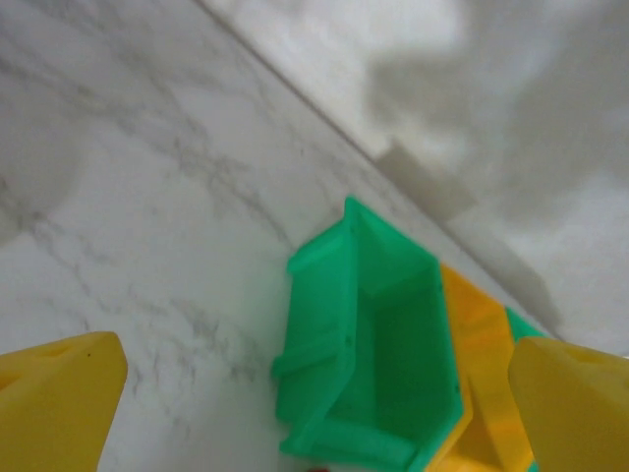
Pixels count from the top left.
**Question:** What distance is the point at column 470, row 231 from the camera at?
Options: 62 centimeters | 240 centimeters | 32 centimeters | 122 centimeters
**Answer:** 62 centimeters

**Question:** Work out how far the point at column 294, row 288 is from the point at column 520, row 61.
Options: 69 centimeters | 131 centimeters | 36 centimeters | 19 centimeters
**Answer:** 36 centimeters

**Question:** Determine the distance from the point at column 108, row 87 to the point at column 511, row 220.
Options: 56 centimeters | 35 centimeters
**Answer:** 56 centimeters

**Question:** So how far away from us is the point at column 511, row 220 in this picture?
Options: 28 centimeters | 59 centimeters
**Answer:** 59 centimeters

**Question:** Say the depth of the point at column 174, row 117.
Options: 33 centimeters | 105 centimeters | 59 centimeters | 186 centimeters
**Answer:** 33 centimeters

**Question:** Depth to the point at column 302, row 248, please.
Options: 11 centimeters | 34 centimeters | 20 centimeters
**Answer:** 34 centimeters

